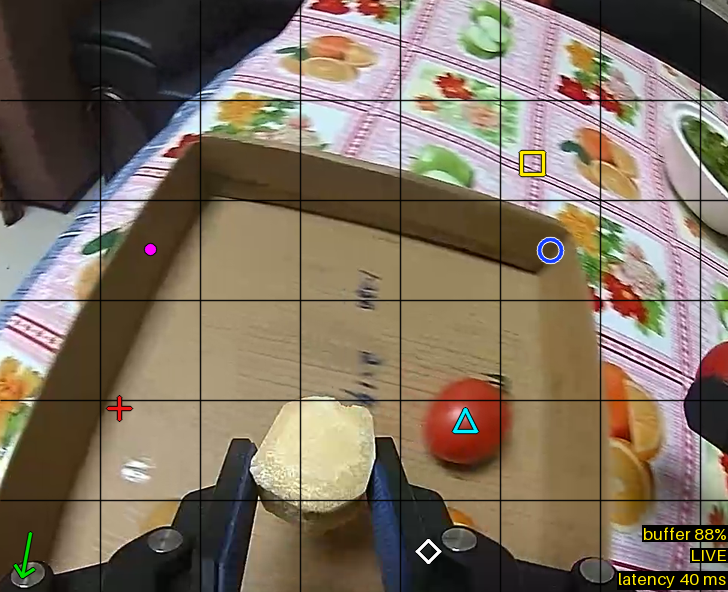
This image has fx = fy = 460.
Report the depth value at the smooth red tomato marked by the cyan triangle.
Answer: roughly 6.4 in
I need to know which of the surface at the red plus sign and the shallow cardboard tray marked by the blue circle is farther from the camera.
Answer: the shallow cardboard tray marked by the blue circle
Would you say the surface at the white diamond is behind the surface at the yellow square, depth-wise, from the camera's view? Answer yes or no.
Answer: no
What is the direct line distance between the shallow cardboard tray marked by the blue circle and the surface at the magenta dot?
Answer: roughly 8.0 in
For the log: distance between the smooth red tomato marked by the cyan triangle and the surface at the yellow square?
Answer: roughly 8.9 in
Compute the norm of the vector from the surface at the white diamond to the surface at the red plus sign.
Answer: roughly 5.6 in
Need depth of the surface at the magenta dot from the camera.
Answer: roughly 7.6 in
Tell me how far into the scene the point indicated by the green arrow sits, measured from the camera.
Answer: roughly 2.1 in
